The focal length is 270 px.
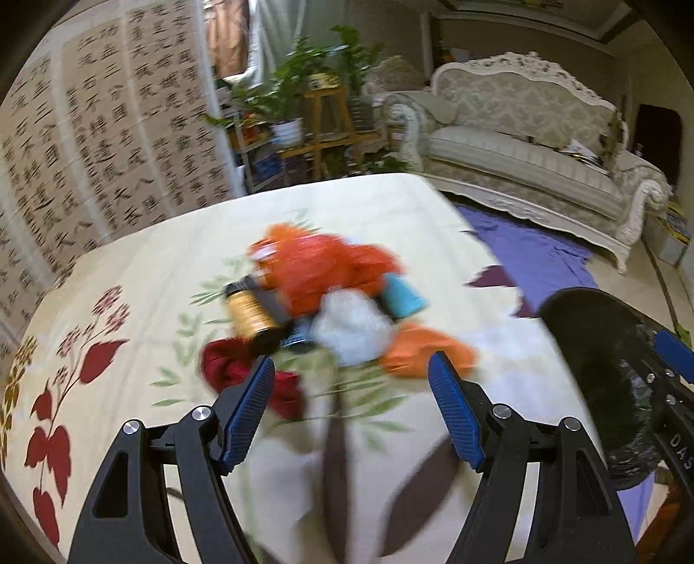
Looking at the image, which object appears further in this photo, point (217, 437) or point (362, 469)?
point (362, 469)

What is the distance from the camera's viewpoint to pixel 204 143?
0.867m

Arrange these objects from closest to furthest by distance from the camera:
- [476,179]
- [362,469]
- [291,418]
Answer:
[362,469] < [291,418] < [476,179]

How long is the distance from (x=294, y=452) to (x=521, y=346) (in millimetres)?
159

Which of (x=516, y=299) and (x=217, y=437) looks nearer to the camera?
(x=217, y=437)

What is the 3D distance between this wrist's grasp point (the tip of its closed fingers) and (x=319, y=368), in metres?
0.040

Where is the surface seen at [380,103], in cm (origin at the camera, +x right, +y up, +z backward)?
(19.9, 125.7, -145.2)

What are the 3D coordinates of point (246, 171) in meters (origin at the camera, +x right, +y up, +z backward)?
(-0.576, 0.661, -1.278)

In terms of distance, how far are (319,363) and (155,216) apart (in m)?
1.067

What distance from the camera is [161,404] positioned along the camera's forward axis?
5.66 inches

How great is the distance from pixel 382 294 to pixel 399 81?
12.180 feet

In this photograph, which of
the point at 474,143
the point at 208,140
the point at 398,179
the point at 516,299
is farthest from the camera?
the point at 474,143

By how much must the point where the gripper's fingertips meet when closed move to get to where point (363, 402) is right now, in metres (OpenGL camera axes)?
(0.007, -0.029, -0.013)

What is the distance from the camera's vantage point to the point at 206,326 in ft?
0.644

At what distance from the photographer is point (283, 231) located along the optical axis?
191 mm

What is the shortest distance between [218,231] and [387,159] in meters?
1.414

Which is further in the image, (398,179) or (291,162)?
(291,162)

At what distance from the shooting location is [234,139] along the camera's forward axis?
3.706ft

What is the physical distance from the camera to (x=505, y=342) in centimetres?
15.7

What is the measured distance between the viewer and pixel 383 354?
0.504ft

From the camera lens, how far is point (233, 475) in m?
0.113

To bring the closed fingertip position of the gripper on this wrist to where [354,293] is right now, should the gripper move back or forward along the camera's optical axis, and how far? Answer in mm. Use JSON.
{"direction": "forward", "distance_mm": 21}

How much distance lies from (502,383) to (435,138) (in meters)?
1.595

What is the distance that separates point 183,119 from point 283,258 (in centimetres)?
108.3

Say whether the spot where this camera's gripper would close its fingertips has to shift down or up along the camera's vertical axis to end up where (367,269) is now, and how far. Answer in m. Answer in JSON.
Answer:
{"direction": "up", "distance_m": 0.048}

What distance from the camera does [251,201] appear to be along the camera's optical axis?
367 millimetres

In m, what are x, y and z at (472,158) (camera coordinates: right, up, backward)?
(0.692, 0.761, -1.264)
